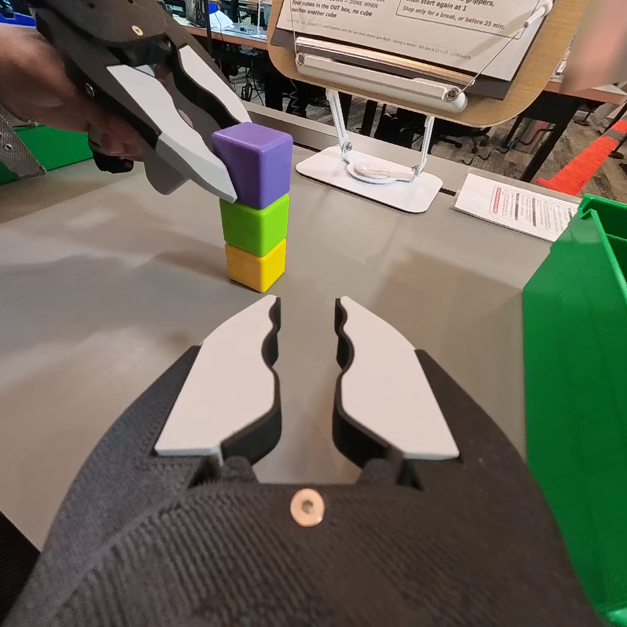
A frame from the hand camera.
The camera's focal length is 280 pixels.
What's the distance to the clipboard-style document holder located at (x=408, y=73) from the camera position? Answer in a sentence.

The camera sees the clipboard-style document holder located at (x=408, y=73) at a depth of 309 millimetres.

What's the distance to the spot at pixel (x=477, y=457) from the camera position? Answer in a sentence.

The camera sees the spot at pixel (x=477, y=457) at a depth of 64 millimetres.

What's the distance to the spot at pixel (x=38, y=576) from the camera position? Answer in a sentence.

The camera sees the spot at pixel (x=38, y=576) at a depth of 44 millimetres.

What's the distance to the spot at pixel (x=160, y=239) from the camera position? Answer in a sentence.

The camera sees the spot at pixel (x=160, y=239) at a depth of 302 millimetres.

